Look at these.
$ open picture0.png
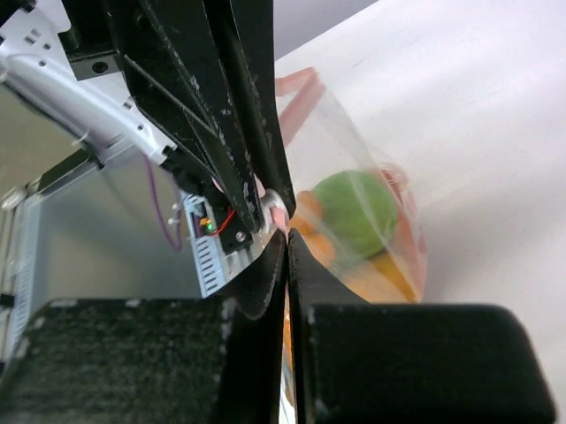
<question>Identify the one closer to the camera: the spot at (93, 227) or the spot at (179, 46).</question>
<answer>The spot at (179, 46)</answer>
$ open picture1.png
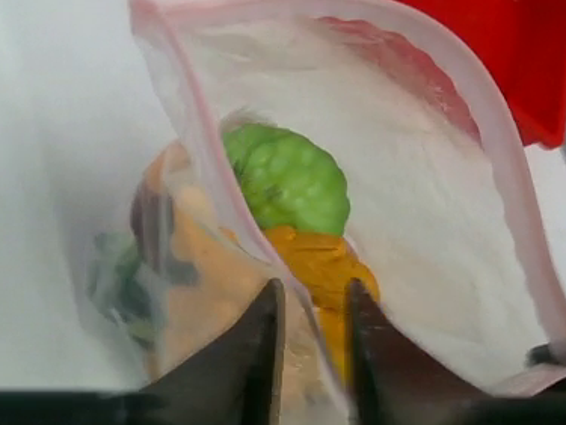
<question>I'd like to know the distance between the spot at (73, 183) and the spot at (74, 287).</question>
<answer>3.1 in</answer>
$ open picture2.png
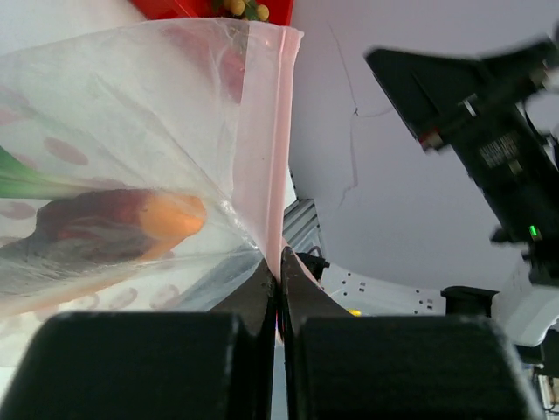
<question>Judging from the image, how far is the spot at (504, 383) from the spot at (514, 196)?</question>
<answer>12.3 in</answer>
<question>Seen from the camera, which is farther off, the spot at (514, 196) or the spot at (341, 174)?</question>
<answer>The spot at (341, 174)</answer>
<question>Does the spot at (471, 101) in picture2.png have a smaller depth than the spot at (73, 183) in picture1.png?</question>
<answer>Yep</answer>
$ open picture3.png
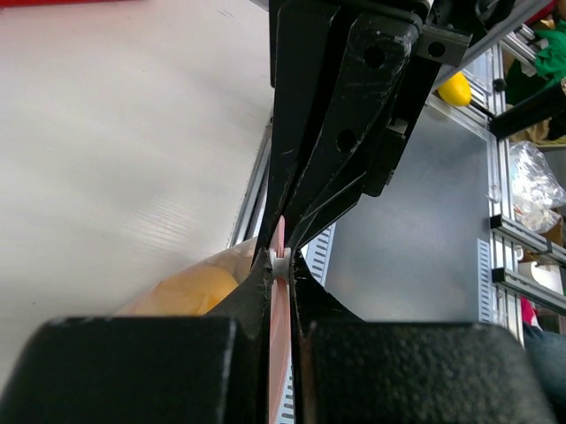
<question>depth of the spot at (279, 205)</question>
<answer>6.5 in</answer>
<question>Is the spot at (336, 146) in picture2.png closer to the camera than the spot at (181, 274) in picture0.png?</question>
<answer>Nope</answer>
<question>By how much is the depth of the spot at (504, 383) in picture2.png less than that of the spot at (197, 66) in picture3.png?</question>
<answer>20.2 in</answer>
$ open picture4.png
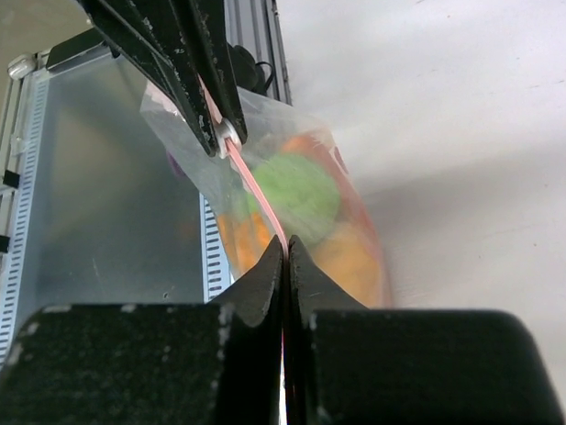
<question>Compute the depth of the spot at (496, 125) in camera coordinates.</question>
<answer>16.9 in</answer>
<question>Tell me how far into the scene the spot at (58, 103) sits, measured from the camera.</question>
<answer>27.5 in</answer>
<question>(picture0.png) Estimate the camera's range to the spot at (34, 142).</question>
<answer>39.4 in</answer>
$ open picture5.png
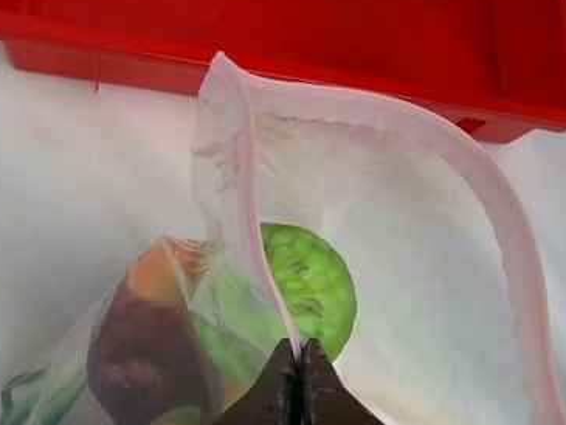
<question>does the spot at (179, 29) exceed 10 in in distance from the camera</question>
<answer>Yep</answer>
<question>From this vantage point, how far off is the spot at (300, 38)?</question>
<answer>20.1 in</answer>
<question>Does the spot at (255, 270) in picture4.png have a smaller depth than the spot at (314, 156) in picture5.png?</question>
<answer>Yep</answer>
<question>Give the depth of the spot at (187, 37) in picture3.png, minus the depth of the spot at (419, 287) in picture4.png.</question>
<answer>6.1 in</answer>
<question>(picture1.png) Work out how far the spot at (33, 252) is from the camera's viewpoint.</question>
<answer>16.4 in</answer>
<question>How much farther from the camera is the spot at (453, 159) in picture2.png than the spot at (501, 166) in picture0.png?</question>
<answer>10.6 in</answer>
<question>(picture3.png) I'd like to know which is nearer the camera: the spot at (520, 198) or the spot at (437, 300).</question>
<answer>The spot at (437, 300)</answer>
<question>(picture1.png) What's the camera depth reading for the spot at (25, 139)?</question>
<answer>17.2 in</answer>
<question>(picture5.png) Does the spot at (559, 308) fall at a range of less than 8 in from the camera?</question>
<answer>Nope</answer>
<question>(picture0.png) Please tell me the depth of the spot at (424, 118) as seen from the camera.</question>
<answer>19.5 in</answer>
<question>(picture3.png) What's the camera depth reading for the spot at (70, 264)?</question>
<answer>15.1 in</answer>
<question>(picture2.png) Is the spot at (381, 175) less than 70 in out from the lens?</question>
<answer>Yep</answer>
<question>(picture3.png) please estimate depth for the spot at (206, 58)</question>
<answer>21.9 in</answer>
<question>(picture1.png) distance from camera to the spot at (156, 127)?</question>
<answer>19.3 in</answer>
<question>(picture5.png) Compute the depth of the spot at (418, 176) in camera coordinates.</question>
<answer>19.9 in</answer>
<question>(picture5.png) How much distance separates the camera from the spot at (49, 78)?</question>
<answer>17.4 in</answer>
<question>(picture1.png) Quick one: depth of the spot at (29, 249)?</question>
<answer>16.4 in</answer>
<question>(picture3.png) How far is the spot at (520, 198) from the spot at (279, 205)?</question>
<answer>42.2 in</answer>
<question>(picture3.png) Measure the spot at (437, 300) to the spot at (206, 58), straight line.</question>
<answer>22.6 in</answer>
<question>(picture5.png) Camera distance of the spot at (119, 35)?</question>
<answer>15.1 in</answer>
